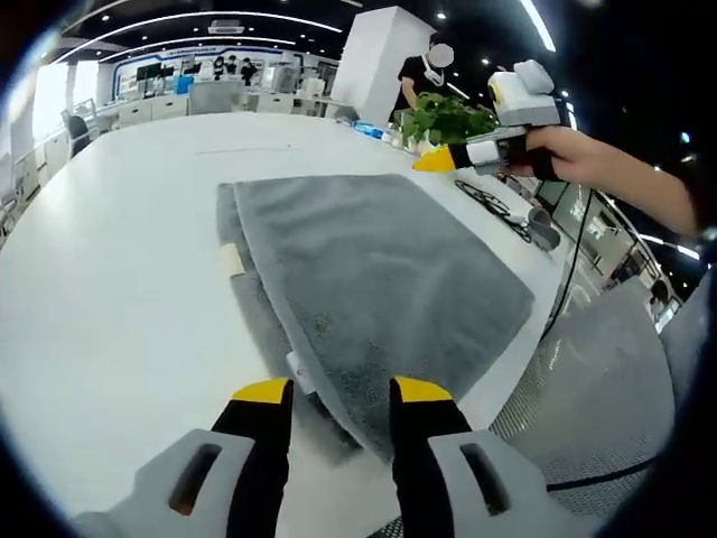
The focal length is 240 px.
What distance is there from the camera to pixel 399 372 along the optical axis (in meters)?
0.159

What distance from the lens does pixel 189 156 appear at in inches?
13.36

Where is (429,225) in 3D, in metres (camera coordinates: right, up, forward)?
(0.117, 0.074, 0.352)

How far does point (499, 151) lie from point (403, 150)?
720 mm

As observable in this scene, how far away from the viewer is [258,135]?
0.511 metres

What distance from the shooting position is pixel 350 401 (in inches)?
5.28

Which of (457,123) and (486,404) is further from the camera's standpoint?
(457,123)

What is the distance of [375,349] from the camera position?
0.550 ft

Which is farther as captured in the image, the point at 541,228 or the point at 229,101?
the point at 229,101

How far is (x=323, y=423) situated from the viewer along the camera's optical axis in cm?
12.1

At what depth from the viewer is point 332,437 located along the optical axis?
0.116m

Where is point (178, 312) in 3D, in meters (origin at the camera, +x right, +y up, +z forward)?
(-0.131, -0.029, 0.141)

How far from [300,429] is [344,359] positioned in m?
0.058

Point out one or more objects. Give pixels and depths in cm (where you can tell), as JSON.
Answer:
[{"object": "white table", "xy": [112, 258]}, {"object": "potted plant", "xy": [448, 118], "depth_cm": 61.3}, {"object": "small pale label", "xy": [231, 260], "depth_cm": 19.1}, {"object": "black cable", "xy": [493, 204]}, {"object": "grey towel", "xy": [375, 269], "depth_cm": 23.5}]

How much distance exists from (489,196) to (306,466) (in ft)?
2.952

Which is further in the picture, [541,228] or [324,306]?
[541,228]

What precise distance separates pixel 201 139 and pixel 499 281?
68.5 cm

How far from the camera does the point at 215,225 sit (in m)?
0.218
